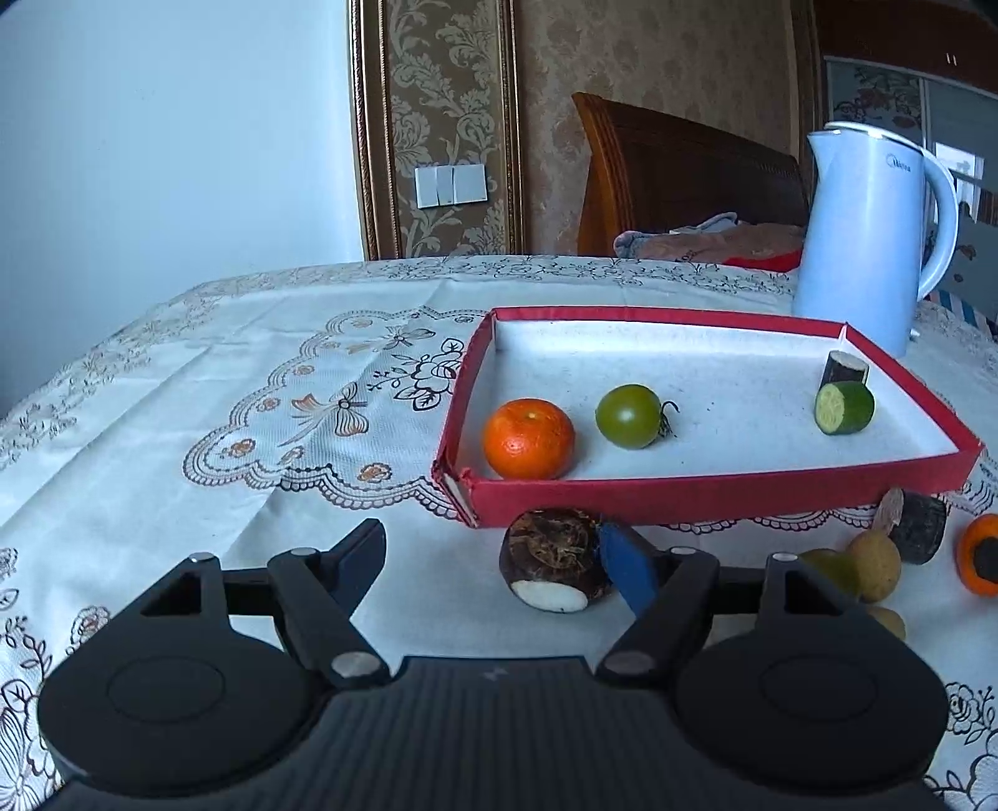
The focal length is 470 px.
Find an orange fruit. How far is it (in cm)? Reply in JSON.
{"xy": [528, 440], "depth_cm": 20.9}
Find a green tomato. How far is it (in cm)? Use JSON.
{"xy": [629, 415], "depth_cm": 23.3}
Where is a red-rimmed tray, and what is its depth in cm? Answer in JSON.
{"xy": [746, 451], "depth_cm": 23.9}
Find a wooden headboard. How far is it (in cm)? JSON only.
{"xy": [660, 173], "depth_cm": 124.2}
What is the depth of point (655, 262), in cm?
63.6
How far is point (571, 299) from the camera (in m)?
0.48
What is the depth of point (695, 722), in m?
0.04
